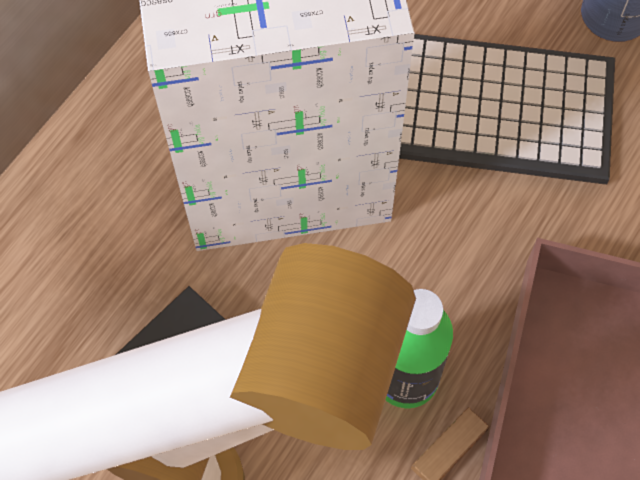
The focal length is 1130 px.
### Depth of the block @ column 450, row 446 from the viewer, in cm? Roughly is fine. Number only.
91

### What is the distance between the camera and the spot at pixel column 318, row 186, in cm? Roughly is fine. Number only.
92

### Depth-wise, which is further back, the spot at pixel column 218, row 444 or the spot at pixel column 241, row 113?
spot at pixel column 241, row 113

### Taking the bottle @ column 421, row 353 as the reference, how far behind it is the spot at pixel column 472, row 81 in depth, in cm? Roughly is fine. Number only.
22

